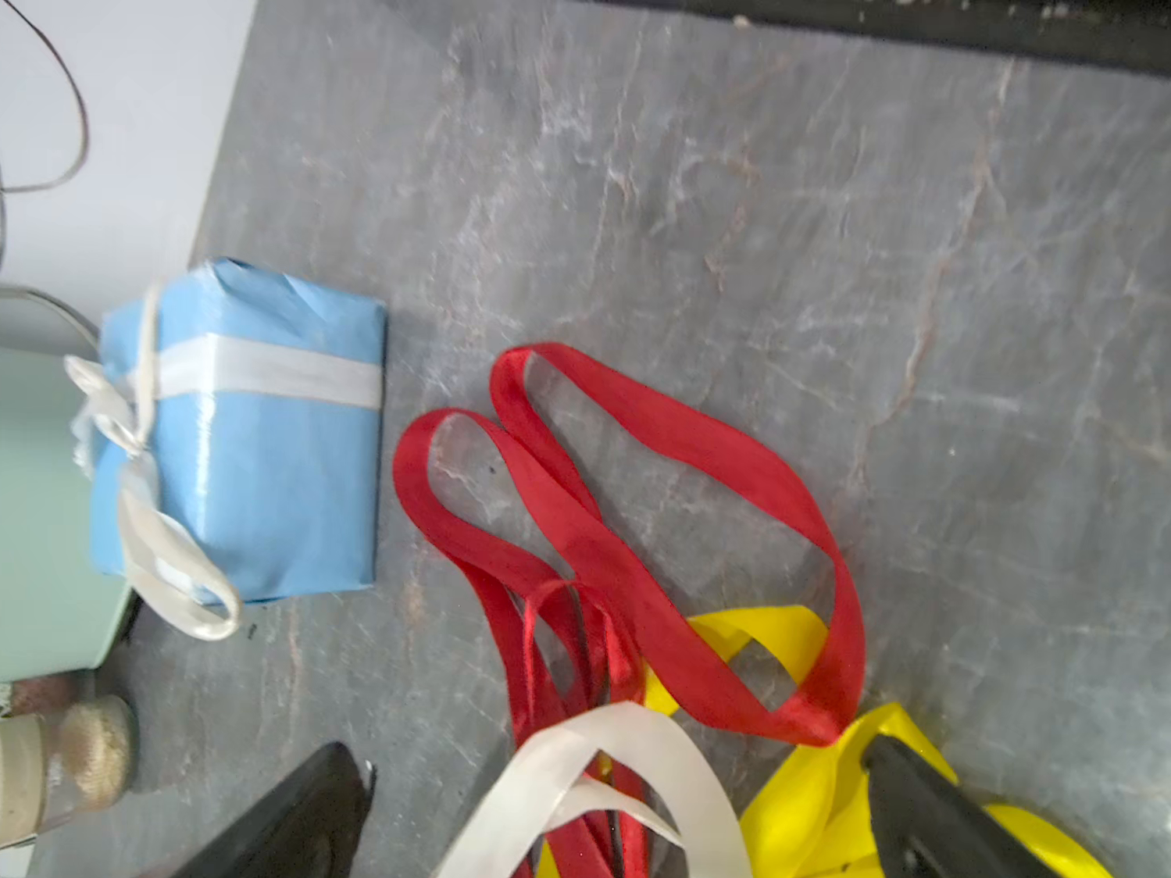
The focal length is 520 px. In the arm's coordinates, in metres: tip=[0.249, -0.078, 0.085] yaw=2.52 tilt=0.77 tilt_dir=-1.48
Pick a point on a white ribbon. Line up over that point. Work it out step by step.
White ribbon: at (540, 792)
Where the gripper would land: (752, 665)
Gap right in the picture ~ -0.061 m
Gap up in the picture ~ -0.040 m
Picture right, in the arm's axes = (cos(yaw), sin(yaw)) = (cos(2.52), sin(2.52)) = (-0.813, 0.582)
Picture up, in the arm's axes = (-sin(yaw), cos(yaw)) = (-0.582, -0.813)
Move = gap right * picture right + gap up * picture up = -0.061 * (-0.813, 0.582) + (-0.040) * (-0.582, -0.813) = (0.073, -0.003) m
Goal = tip + move = (0.249, -0.078) + (0.073, -0.003) = (0.322, -0.081) m
Distance to move = sqrt(0.073**2 + (-0.003)**2) = 0.073 m
Already lined up (within 0.02 m)? 0.073 >= 0.02, so no
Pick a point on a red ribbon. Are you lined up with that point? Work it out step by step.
Red ribbon: at (634, 626)
Where the gripper would land: (752, 665)
Gap right in the picture ~ -0.037 m
Gap up in the picture ~ 0.008 m
Picture right, in the arm's axes = (cos(yaw), sin(yaw)) = (cos(2.52), sin(2.52)) = (-0.813, 0.582)
Picture up, in the arm's axes = (-sin(yaw), cos(yaw)) = (-0.582, -0.813)
Move = gap right * picture right + gap up * picture up = -0.037 * (-0.813, 0.582) + 0.008 * (-0.582, -0.813) = (0.025, -0.028) m
Goal = tip + move = (0.249, -0.078) + (0.025, -0.028) = (0.274, -0.106) m
Distance to move = sqrt(0.025**2 + (-0.028)**2) = 0.038 m
Lined up (within 0.02 m)? 0.038 >= 0.02, so no
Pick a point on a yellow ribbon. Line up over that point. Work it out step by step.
Yellow ribbon: at (806, 825)
Where the gripper would land: (752, 665)
Gap right in the picture ~ 0.018 m
Gap up in the picture ~ -0.034 m
Picture right, in the arm's axes = (cos(yaw), sin(yaw)) = (cos(2.52), sin(2.52)) = (-0.813, 0.582)
Picture up, in the arm's axes = (-sin(yaw), cos(yaw)) = (-0.582, -0.813)
Move = gap right * picture right + gap up * picture up = 0.018 * (-0.813, 0.582) + (-0.034) * (-0.582, -0.813) = (0.005, 0.038) m
Goal = tip + move = (0.249, -0.078) + (0.005, 0.038) = (0.254, -0.040) m
Distance to move = sqrt(0.005**2 + 0.038**2) = 0.038 m
Already lined up (within 0.02 m)? 0.038 >= 0.02, so no
